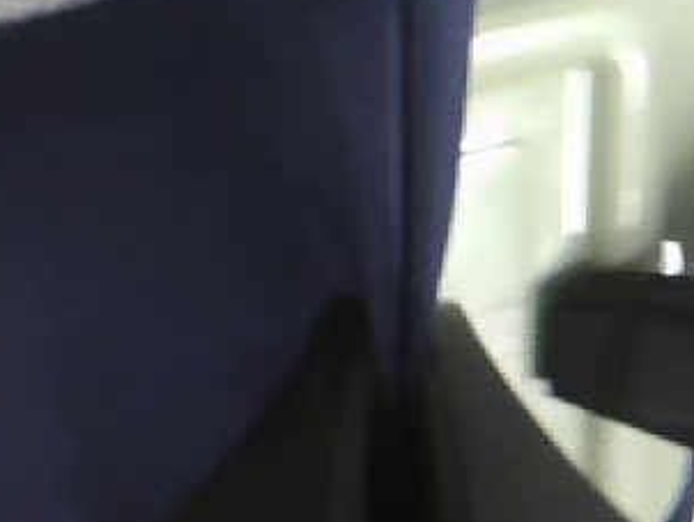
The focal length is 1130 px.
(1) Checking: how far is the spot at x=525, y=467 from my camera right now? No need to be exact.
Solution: I'd estimate 9 cm.
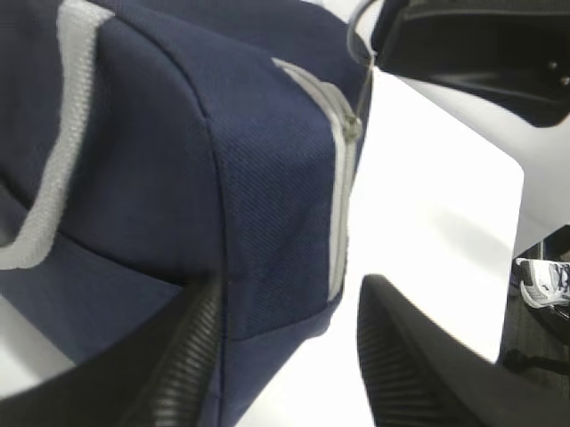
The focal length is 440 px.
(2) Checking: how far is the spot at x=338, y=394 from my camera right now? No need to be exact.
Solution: I'd estimate 35 cm.
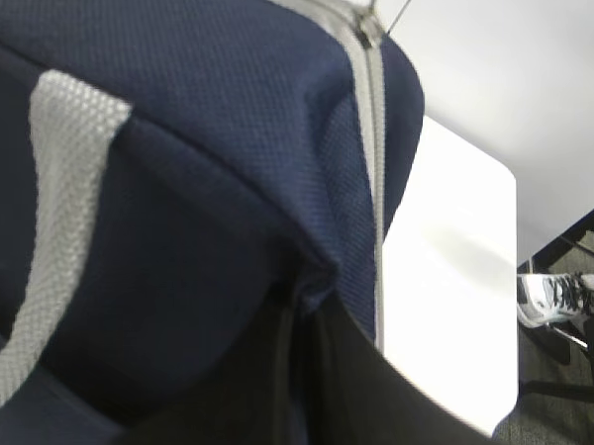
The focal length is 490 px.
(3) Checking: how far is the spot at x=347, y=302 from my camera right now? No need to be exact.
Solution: I'd estimate 12 cm.
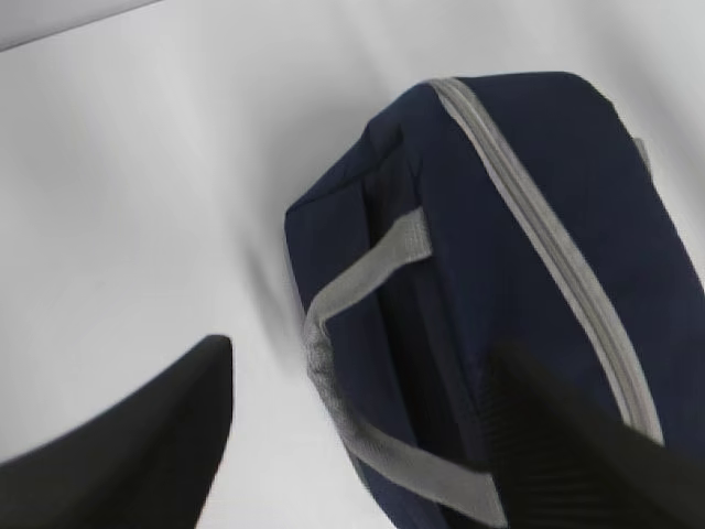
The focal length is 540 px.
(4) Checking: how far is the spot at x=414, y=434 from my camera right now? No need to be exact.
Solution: I'd estimate 24 cm.
